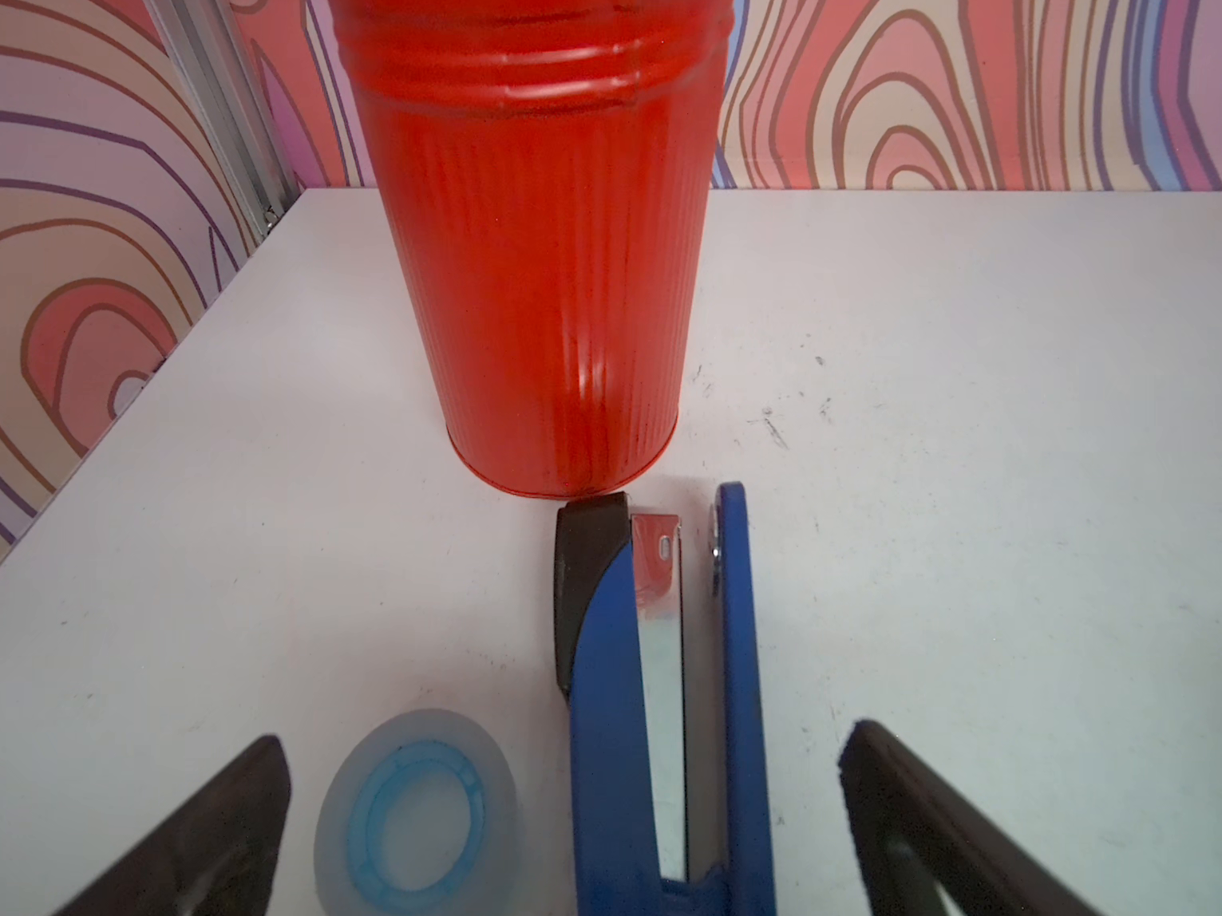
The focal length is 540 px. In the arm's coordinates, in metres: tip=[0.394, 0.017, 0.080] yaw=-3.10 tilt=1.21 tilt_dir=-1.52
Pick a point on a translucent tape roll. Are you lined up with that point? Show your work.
Translucent tape roll: pixel (417, 831)
Where the gripper would land if lowered straight down: (550, 843)
Error right in the picture ≈ -0.036 m
Error up in the picture ≈ 0.001 m
Picture right, in the arm's axes = (cos(yaw), sin(yaw)) = (cos(-3.10), sin(-3.10)) = (-0.999, -0.042)
Picture up, in the arm's axes = (-sin(yaw), cos(yaw)) = (0.042, -0.999)
Move = error right * picture right + error up * picture up = -0.036 * (-0.999, -0.042) + 0.001 * (0.042, -0.999) = (0.036, 0.001) m
Target = tip + move = (0.394, 0.017) + (0.036, 0.001) = (0.430, 0.018) m
Distance to move = sqrt(0.036^2 + 0.001^2) = 0.036 m
Lined up (within 0.02 m)? 0.036 >= 0.02, so no
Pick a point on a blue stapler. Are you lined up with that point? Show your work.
Blue stapler: pixel (646, 907)
Where the gripper would land if lowered straight down: (550, 843)
Error right in the picture ≈ 0.020 m
Error up in the picture ≈ -0.016 m
Picture right, in the arm's axes = (cos(yaw), sin(yaw)) = (cos(-3.10), sin(-3.10)) = (-0.999, -0.042)
Picture up, in the arm's axes = (-sin(yaw), cos(yaw)) = (0.042, -0.999)
Move = error right * picture right + error up * picture up = 0.020 * (-0.999, -0.042) + (-0.016) * (0.042, -0.999) = (-0.021, 0.015) m
Target = tip + move = (0.394, 0.017) + (-0.021, 0.015) = (0.373, 0.032) m
Distance to move = sqrt((-0.021)^2 + 0.015^2) = 0.026 m
Lined up (within 0.02 m)? 0.026 >= 0.02, so no
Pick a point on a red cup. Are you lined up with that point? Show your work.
Red cup: pixel (539, 106)
Where the gripper would land if lowered straight down: (550, 843)
Error right in the picture ≈ 0.000 m
Error up in the picture ≈ 0.102 m
Picture right, in the arm's axes = (cos(yaw), sin(yaw)) = (cos(-3.10), sin(-3.10)) = (-0.999, -0.042)
Picture up, in the arm's axes = (-sin(yaw), cos(yaw)) = (0.042, -0.999)
Move = error right * picture right + error up * picture up = 0.000 * (-0.999, -0.042) + 0.102 * (0.042, -0.999) = (0.004, -0.102) m
Target = tip + move = (0.394, 0.017) + (0.004, -0.102) = (0.398, -0.085) m
Distance to move = sqrt(0.004^2 + (-0.102)^2) = 0.102 m
Lined up (within 0.02 m)? 0.102 >= 0.02, so no
